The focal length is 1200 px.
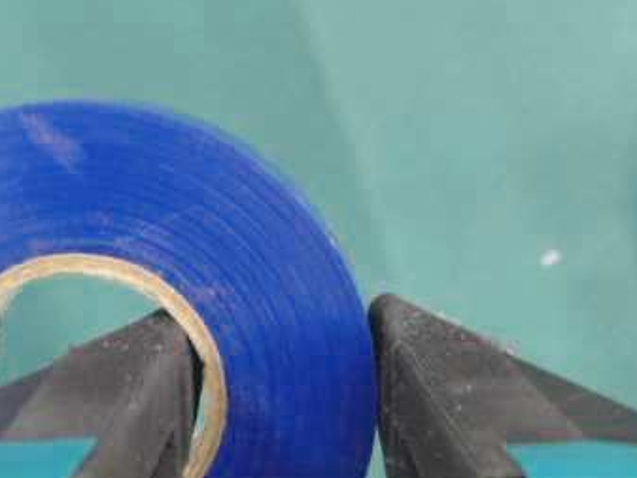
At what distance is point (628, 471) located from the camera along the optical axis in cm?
9.1

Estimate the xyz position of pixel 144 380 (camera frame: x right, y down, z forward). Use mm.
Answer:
(-18, 14, 121)

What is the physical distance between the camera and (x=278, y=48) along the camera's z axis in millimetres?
245

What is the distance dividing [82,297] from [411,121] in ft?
0.250

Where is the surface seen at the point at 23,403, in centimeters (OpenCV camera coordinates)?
(-2.8, 1.6, 11.4)

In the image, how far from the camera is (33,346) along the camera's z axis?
248mm

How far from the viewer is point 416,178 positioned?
24.5 centimetres

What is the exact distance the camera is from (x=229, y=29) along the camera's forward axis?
24.6cm

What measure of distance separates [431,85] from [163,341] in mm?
124

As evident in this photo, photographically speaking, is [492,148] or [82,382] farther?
[492,148]

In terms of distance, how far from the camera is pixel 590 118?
0.799 ft

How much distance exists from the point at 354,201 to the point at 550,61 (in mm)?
48

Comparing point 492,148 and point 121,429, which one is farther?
point 492,148

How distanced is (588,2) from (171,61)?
84mm

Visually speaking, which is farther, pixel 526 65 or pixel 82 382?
pixel 526 65

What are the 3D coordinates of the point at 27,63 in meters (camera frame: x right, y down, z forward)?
(-0.060, -0.036, 0.247)

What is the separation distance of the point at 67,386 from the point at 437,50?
14.6cm

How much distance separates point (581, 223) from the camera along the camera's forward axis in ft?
0.800

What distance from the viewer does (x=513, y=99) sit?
244 millimetres

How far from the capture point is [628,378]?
0.244 m

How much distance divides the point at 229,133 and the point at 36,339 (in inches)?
2.31
